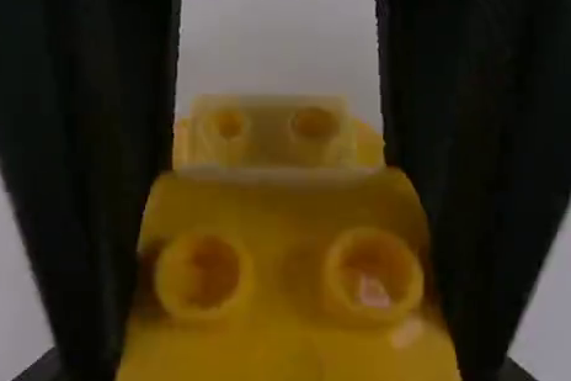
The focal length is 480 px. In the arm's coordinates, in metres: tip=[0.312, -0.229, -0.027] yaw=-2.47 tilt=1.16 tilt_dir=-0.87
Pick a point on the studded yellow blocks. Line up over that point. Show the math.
Studded yellow blocks: pixel (286, 289)
Where the gripper would land: (271, 332)
Error right in the picture: about 0.004 m
Error up in the picture: about -0.012 m (measured in the arm's xy plane; from this camera angle, the point appears above the landing spot)
Picture right, in the arm's axes = (cos(yaw), sin(yaw)) = (cos(-2.47), sin(-2.47)) = (-0.783, -0.622)
Picture up, in the arm's axes = (-sin(yaw), cos(yaw)) = (0.622, -0.783)
Move = error right * picture right + error up * picture up = 0.004 * (-0.783, -0.622) + (-0.012) * (0.622, -0.783) = (-0.011, 0.007) m
Goal = tip + move = (0.312, -0.229) + (-0.011, 0.007) = (0.301, -0.222) m
Distance to move = sqrt((-0.011)^2 + 0.007^2) = 0.013 m
Lined up to begin with (within 0.02 m)? 0.013 < 0.02, so yes
